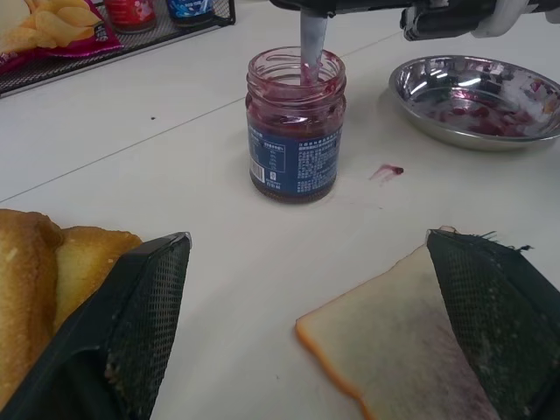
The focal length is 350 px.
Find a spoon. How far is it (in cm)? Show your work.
Location: (311, 42)
Edges: (300, 46), (323, 46)
Apparent span = 323 − 300 = 23 px
True span ≈ 1.2 cm
Distance = focal length × true span / apparent span = 350 × 1.2 / 23 = 18.3 cm
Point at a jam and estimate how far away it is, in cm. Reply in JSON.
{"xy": [295, 112], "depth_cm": 17.5}
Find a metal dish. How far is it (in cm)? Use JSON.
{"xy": [476, 88], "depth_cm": 30.7}
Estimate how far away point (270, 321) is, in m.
0.166
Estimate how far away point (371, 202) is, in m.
0.223
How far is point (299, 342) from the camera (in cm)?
15.9
